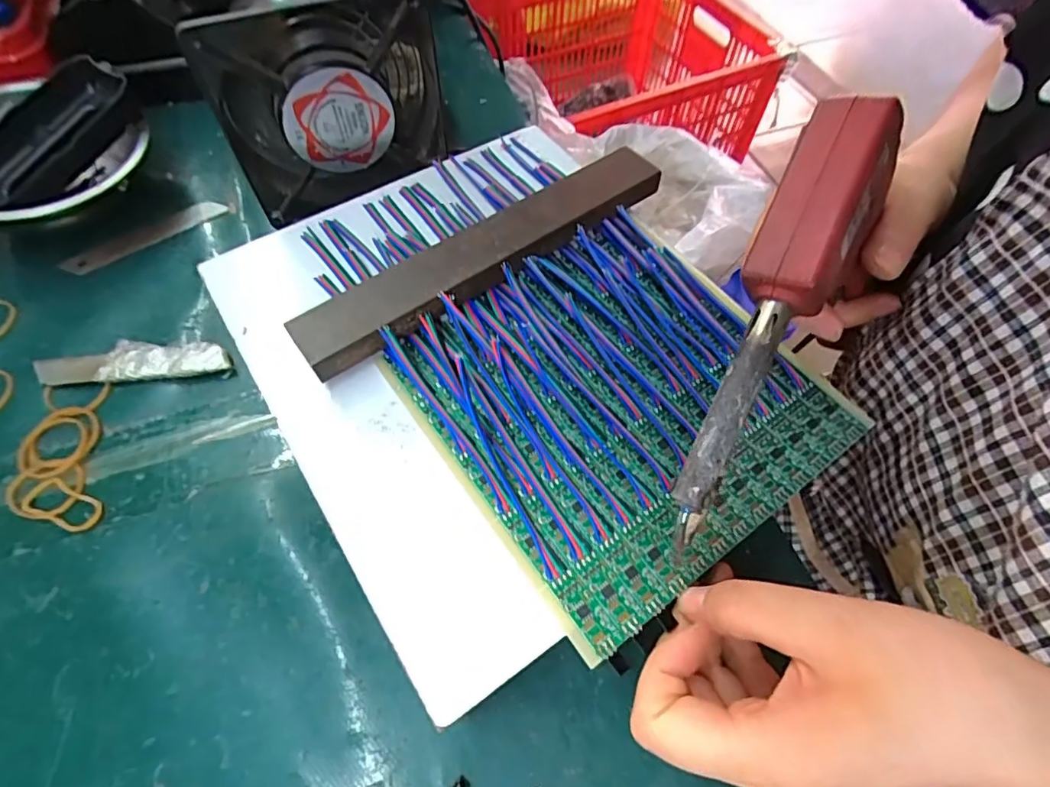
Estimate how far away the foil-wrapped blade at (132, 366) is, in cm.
28.9
